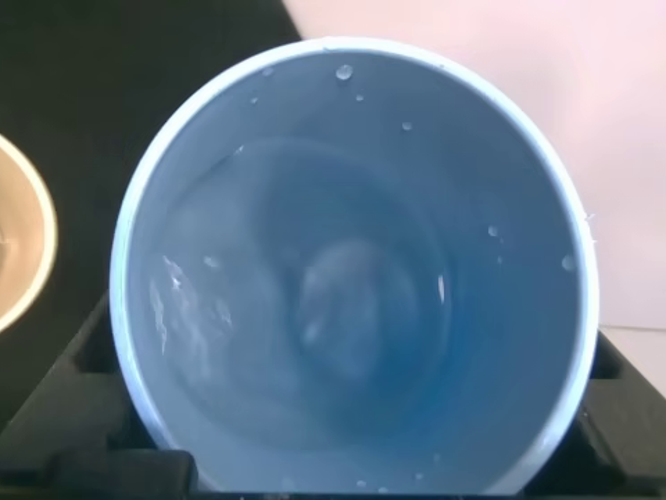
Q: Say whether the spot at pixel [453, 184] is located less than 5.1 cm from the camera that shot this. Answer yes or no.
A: no
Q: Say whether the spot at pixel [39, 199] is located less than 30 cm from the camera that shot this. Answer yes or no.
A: yes
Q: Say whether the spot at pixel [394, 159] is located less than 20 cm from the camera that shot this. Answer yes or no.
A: yes
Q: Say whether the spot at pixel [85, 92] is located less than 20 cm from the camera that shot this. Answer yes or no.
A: no
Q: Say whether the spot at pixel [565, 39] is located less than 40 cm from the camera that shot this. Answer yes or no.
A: yes
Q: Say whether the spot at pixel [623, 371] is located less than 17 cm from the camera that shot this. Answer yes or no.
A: yes
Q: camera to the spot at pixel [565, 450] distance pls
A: That's 7.8 cm.
